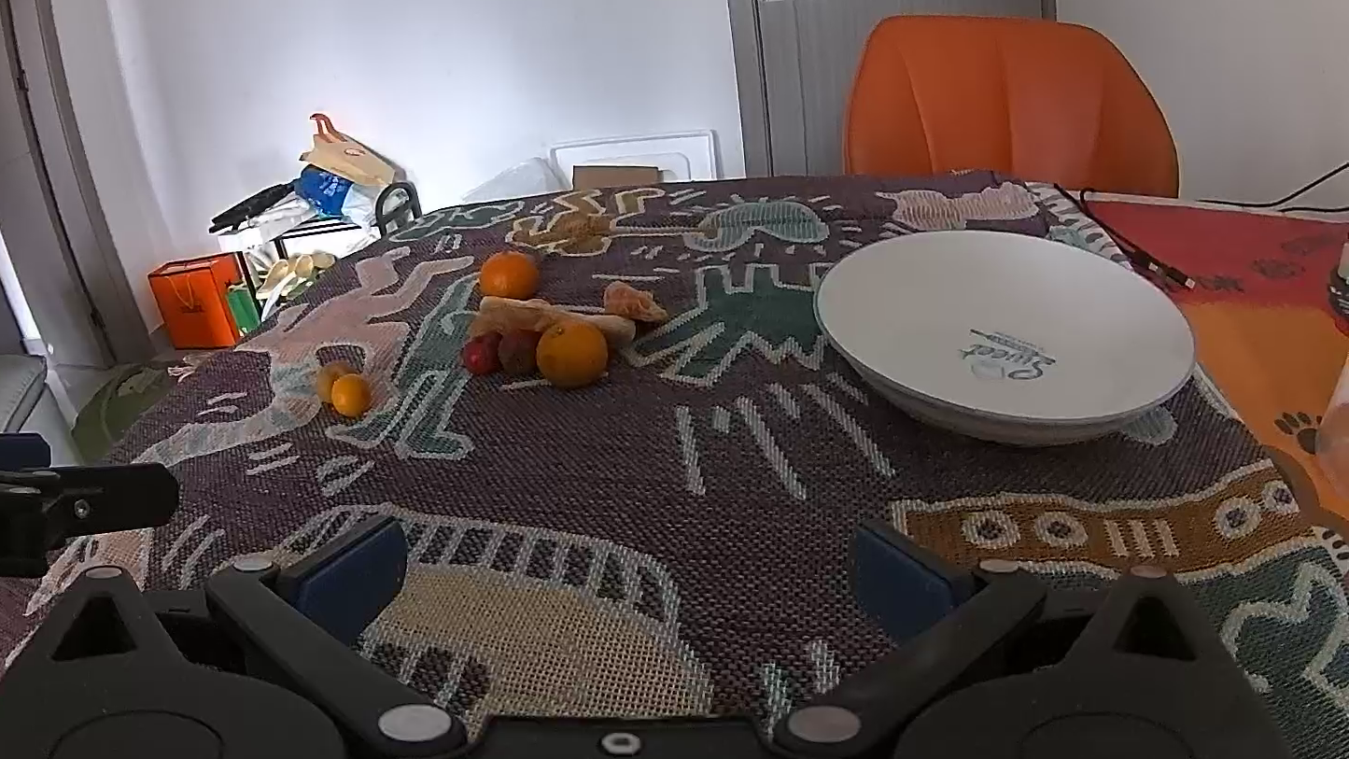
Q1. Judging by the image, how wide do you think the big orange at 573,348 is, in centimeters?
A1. roughly 3.9 centimeters

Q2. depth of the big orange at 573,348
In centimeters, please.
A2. I'd say 36.9 centimeters.

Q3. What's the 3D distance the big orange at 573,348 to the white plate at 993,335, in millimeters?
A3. Straight line: 235 millimeters.

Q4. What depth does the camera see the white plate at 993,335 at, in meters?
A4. Maybe 0.353 meters.

